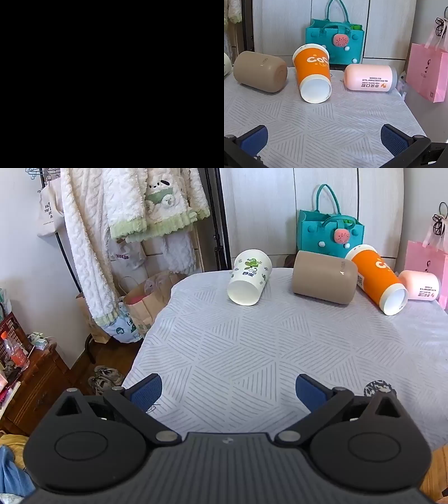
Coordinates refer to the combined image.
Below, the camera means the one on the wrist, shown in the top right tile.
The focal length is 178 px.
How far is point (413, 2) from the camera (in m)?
0.992
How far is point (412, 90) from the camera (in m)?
1.090
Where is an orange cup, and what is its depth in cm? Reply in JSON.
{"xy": [313, 73], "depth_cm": 32.8}
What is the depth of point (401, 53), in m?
1.170
